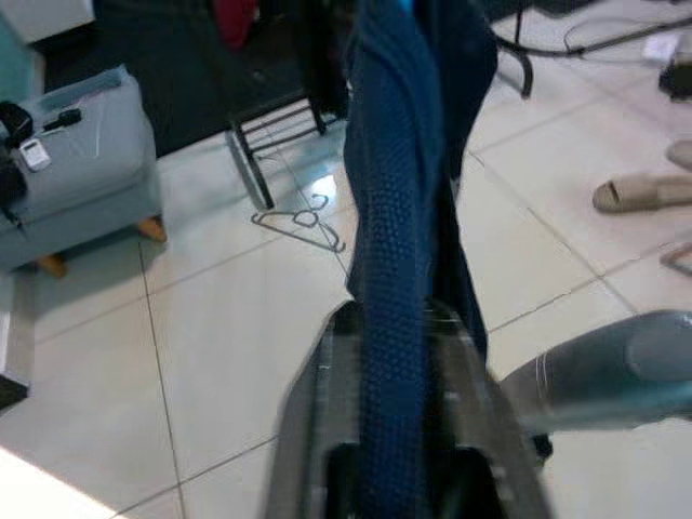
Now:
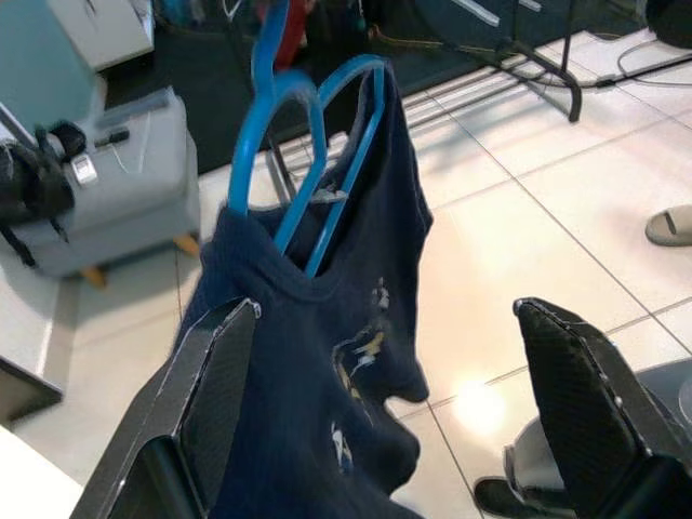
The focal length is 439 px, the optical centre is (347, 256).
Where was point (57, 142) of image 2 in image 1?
[2, 126]
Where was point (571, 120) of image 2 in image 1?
[523, 96]
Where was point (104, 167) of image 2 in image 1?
[57, 151]
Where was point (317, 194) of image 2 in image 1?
moved
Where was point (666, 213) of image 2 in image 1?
[611, 183]
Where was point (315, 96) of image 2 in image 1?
moved
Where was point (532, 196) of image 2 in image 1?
[489, 170]
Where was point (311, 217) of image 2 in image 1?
moved
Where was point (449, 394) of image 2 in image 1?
hidden
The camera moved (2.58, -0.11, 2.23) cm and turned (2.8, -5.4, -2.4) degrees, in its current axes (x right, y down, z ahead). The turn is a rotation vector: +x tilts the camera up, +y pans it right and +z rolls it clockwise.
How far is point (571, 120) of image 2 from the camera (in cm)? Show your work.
Match in image 1: (523, 96)
Lens distortion: small
Without the rotation = (523, 96) rotated by (-2.8, 5.4, 2.4) degrees = (576, 122)
Parallax in x = 576 - 571 = 5 px, too small to triangulate
Depth ≈ 149.4 cm
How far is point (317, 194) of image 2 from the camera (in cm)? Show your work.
Match in image 1: it moved, so can't triangulate
Depth ≈ 23.0 cm
